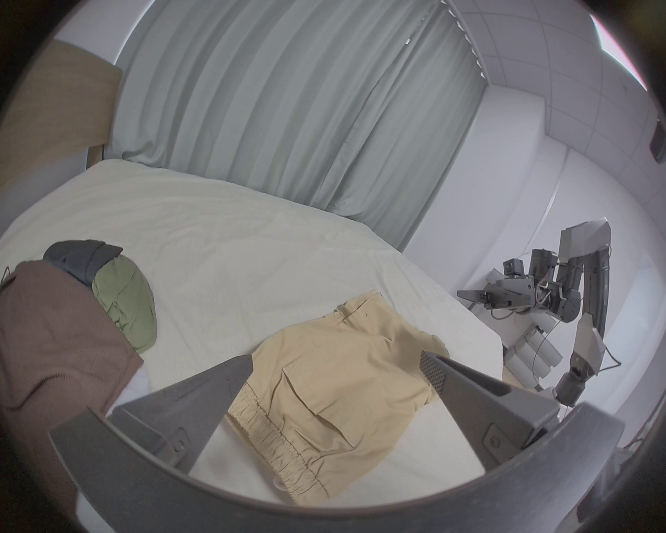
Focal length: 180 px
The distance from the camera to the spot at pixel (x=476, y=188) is 155.7 centimeters.
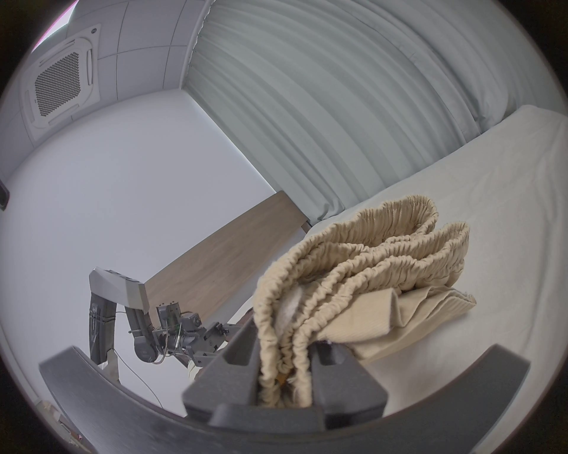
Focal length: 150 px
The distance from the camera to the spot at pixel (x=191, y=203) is 105.3 centimeters.
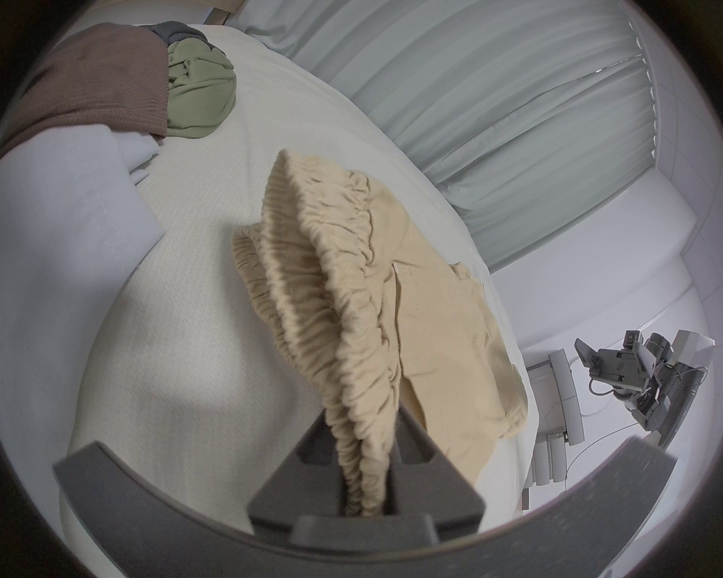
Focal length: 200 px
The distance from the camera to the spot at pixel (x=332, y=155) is 21.5 centimeters.
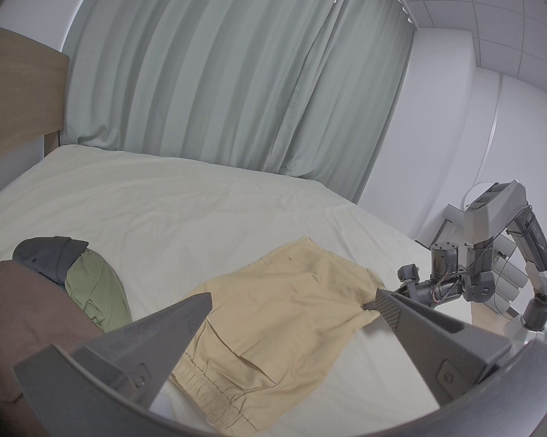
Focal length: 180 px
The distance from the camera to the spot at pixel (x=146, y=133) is 82.6 centimeters.
